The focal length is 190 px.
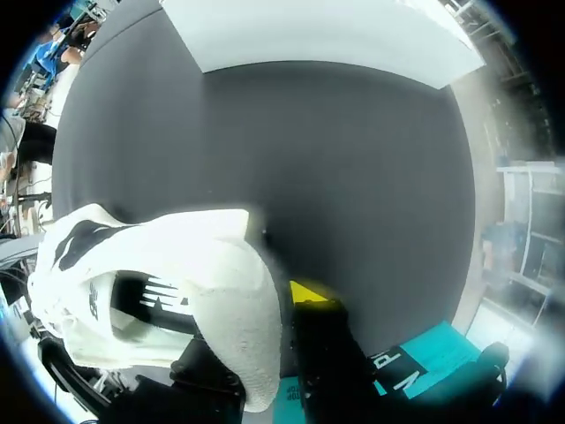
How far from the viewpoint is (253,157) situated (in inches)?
5.66

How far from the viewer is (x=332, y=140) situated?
14.3 cm

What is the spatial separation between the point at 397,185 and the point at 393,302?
127 mm

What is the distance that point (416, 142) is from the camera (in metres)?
0.142

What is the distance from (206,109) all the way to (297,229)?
0.432ft

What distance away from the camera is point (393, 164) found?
0.145 metres

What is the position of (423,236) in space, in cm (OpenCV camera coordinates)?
(15.6, 2.5, 15.3)

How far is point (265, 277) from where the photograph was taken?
0.079 metres

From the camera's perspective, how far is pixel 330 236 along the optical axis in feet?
0.498

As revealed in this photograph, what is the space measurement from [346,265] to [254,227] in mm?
88

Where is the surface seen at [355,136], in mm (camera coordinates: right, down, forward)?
(68, -66, 142)

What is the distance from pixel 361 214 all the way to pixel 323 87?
0.389 ft

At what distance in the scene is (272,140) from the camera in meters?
0.142

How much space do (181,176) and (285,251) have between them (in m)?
0.110

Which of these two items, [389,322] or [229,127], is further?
[389,322]

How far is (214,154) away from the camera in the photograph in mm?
143

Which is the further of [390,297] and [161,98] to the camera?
[390,297]

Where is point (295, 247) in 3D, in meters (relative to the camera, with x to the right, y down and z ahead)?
(0.015, 0.029, 0.153)

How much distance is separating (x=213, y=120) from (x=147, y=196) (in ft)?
0.306

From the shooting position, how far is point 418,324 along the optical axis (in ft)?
0.549
